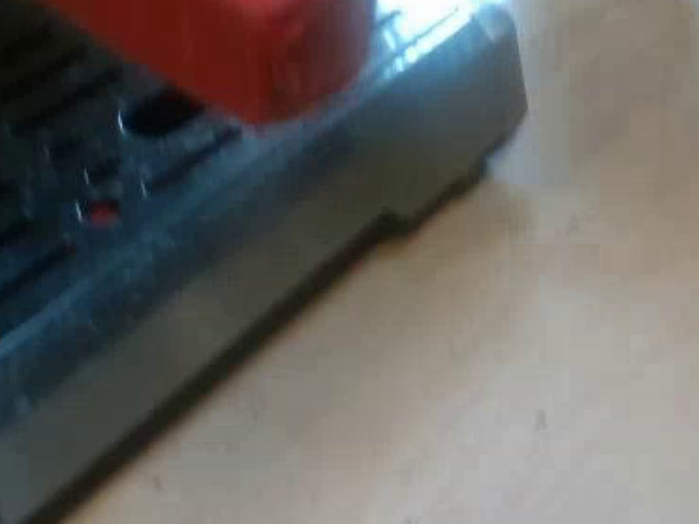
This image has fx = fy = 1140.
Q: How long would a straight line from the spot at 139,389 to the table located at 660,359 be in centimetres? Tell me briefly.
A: Somewhere around 15.3cm.
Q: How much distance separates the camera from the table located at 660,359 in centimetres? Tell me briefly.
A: Approximately 33.6cm.
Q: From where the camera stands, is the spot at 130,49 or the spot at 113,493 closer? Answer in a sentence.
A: The spot at 130,49 is the nearer one.
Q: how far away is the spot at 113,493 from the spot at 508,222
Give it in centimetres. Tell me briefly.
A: roughly 15.8cm
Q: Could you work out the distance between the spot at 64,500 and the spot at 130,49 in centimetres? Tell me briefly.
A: About 19.5cm.
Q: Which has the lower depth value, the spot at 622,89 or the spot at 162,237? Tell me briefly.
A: the spot at 162,237
